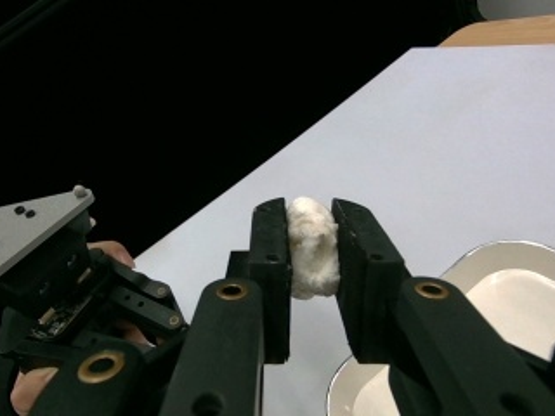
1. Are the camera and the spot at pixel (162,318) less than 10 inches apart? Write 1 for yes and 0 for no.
1
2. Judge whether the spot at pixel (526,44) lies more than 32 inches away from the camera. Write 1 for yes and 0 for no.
0
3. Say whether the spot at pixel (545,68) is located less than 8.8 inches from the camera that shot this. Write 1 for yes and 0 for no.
0
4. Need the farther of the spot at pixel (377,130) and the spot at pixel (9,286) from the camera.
The spot at pixel (377,130).
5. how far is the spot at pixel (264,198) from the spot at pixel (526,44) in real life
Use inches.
12.9 inches.
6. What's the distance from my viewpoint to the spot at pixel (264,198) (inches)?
17.4 inches.
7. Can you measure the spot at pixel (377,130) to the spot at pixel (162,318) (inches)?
12.8 inches.
